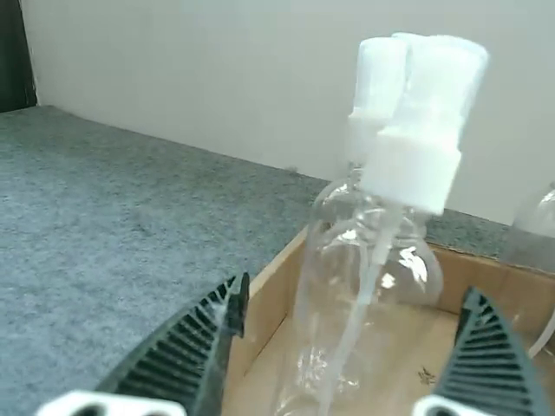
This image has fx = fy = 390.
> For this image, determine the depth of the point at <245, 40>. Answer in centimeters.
41.8
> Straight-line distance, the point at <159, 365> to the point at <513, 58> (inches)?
13.6
